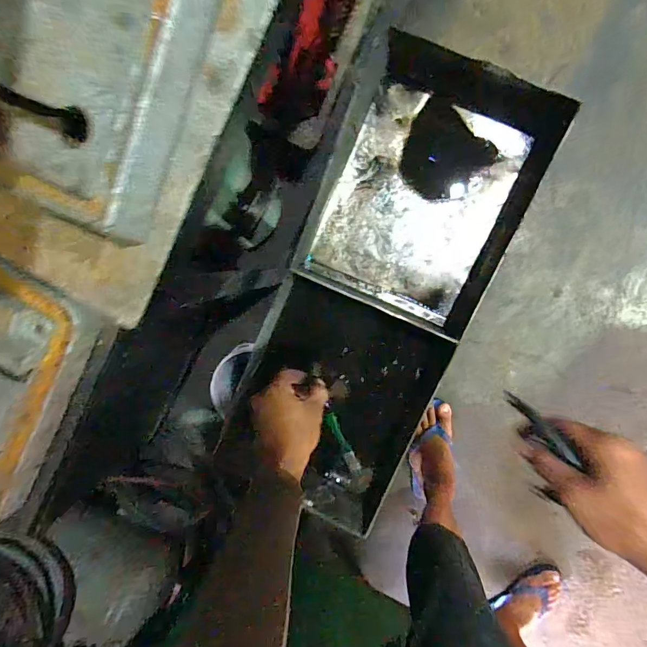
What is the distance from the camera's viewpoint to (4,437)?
579 mm

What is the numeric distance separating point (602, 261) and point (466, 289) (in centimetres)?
49.8

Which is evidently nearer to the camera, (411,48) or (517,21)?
(411,48)

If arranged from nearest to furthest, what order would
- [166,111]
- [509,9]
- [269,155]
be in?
[166,111]
[269,155]
[509,9]

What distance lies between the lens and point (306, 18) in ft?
2.301

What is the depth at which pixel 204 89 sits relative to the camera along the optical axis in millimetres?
341

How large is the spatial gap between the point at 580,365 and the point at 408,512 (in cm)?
53.5

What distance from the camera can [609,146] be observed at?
980 millimetres

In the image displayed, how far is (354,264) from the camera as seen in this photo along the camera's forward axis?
28.03 inches

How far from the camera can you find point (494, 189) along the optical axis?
0.679 meters

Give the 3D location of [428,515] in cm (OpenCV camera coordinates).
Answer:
(23.2, 42.2, 95.1)

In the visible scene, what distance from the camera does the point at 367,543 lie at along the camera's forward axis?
3.445 ft

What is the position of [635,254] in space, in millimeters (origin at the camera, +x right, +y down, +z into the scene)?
(692, -154, 957)

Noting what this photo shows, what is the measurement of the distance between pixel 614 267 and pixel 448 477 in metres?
0.602

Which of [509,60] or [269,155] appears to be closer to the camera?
[269,155]

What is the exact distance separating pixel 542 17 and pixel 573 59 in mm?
118

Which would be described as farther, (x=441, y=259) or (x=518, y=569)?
(x=518, y=569)

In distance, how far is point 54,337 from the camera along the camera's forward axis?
575 millimetres

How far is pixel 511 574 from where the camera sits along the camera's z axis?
1043 mm

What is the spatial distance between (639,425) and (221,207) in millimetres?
1040

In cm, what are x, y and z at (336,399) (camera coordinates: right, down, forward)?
(2.3, 13.1, 74.6)

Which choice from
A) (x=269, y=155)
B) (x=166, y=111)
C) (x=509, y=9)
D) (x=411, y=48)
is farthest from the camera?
(x=509, y=9)

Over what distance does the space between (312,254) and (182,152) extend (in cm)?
38.3
